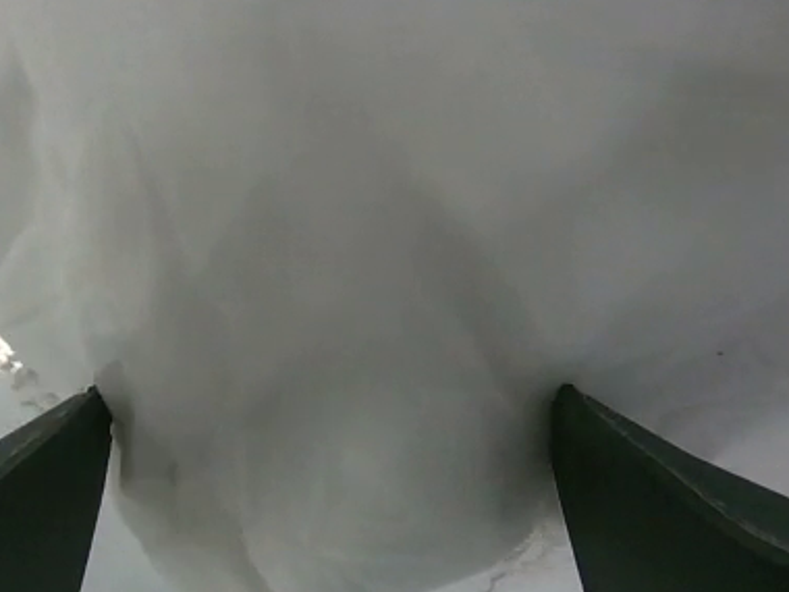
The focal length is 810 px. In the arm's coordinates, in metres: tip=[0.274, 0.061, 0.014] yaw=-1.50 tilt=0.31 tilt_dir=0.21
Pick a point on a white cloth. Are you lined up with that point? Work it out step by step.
White cloth: at (335, 129)
Going straight down, the gripper lands at: (328, 416)
Gap right in the picture ≈ 0.002 m
Gap up in the picture ≈ 0.053 m
Picture right, in the arm's axes = (cos(yaw), sin(yaw)) = (cos(-1.50), sin(-1.50)) = (0.071, -0.997)
Picture up, in the arm's axes = (-sin(yaw), cos(yaw)) = (0.997, 0.071)
Move = gap right × picture right + gap up × picture up = 0.002 × (0.071, -0.997) + 0.053 × (0.997, 0.071) = (0.053, 0.002) m
New position = tip + move = (0.274, 0.061) + (0.053, 0.002) = (0.327, 0.063) m
Distance to move = √(0.053² + 0.002²) = 0.053 m
Lined up (within 0.02 m)? 0.053 ≥ 0.02, so no
